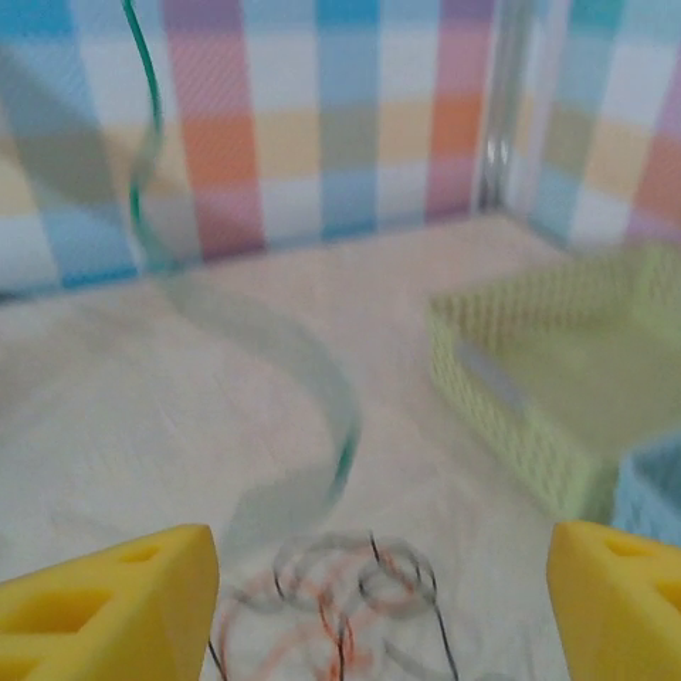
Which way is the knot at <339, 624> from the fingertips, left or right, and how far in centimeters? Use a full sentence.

For the fingers to line up with the knot at <339, 624>, the hand should shift 2.2 centimetres left.

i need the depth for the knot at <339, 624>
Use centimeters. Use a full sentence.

Looking through the camera, the knot at <339, 624> is about 32.8 centimetres away.

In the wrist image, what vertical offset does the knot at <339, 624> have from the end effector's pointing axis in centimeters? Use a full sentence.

The TCP, moving up or down in the tool frame to center on the knot at <339, 624>, needs to go 22.2 centimetres down.

